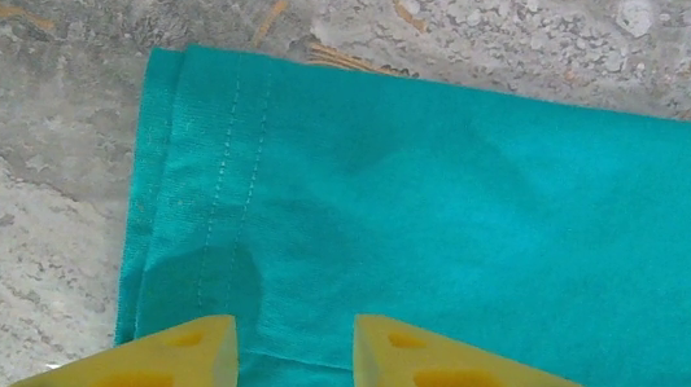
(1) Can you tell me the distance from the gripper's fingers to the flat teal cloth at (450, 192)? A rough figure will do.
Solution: Approximately 5 centimeters.
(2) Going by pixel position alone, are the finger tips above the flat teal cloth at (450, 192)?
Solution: No.
